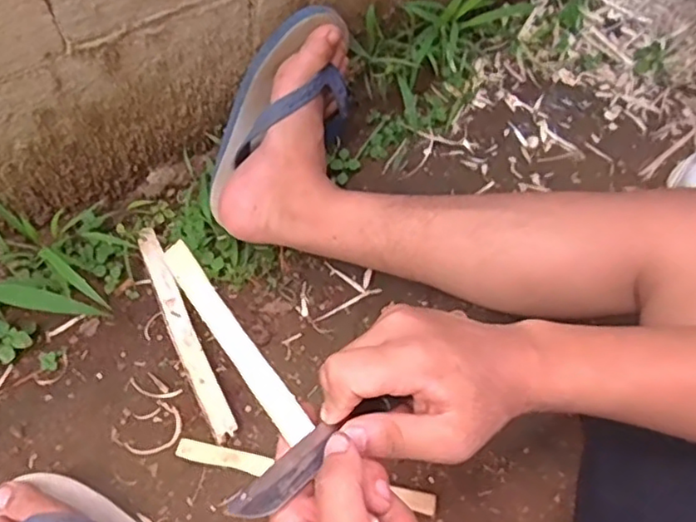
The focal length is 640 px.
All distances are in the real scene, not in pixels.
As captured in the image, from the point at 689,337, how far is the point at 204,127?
18.69 inches

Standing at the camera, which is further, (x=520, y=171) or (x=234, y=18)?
(x=520, y=171)

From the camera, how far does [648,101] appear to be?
0.74 meters

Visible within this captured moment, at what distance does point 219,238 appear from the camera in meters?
0.67

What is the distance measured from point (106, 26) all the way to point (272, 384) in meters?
0.32

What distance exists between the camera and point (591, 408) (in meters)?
0.35

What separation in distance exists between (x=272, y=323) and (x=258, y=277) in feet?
0.17

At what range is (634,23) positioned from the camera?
773 mm

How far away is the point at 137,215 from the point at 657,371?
516 millimetres

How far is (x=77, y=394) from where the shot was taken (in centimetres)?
60.9

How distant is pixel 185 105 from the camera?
1.992 feet

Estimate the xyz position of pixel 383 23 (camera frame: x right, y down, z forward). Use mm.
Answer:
(37, -245, 665)

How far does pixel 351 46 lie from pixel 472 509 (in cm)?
45.7

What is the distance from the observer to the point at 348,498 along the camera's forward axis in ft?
0.91

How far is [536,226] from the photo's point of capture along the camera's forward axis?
1.619 feet

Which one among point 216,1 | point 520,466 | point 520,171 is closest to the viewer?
point 216,1

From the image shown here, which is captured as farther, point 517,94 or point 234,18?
point 517,94

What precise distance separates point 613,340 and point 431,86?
0.43 metres

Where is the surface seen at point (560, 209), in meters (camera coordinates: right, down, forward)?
(0.159, -0.038, 0.491)

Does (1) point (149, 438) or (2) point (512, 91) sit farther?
(2) point (512, 91)

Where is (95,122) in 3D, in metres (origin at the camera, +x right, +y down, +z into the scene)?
(-0.227, -0.124, 0.563)

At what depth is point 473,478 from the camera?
575mm

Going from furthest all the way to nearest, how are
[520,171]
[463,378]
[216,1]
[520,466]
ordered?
1. [520,171]
2. [520,466]
3. [216,1]
4. [463,378]
